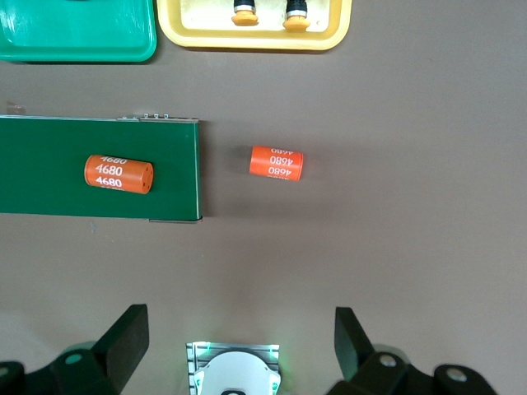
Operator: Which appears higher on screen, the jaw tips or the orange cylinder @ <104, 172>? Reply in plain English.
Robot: The orange cylinder @ <104, 172> is higher in the 2D image.
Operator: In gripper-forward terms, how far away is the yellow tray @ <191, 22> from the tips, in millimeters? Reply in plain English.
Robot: Ignoring sideways offset, the yellow tray @ <191, 22> is ahead of the fingertips along the approach axis by 336 millimeters.
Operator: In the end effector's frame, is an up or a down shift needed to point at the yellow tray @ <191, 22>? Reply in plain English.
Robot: To aim directly at the yellow tray @ <191, 22>, the end effector must shift, in its own frame, up.
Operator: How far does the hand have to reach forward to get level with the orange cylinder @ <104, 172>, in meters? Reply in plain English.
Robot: In the pointing direction, the distance still to close between the jaws and the orange cylinder @ <104, 172> is 0.298 meters.
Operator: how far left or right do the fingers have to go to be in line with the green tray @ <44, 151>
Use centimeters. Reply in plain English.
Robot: The lateral move that lines the hand up with the green tray @ <44, 151> is 30.9 centimeters to the left.
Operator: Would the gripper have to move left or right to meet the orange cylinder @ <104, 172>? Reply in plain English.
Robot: In the photo, the orange cylinder @ <104, 172> is found to the left of the gripper.
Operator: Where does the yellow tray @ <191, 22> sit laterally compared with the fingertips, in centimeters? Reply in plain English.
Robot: Seen from the wrist camera, the yellow tray @ <191, 22> is offset from the fingertips by 9.5 centimeters to the left.
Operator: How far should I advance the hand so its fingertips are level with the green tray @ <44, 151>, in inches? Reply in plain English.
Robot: Depth-wise, along the approach, the green tray @ <44, 151> lies in front of the fingers by 12.3 inches.
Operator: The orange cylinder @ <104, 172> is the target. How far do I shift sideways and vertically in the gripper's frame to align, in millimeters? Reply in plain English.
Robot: Aligning the claw with the orange cylinder @ <104, 172> in the gripper frame takes 214 millimeters to the left and 64 millimeters up.
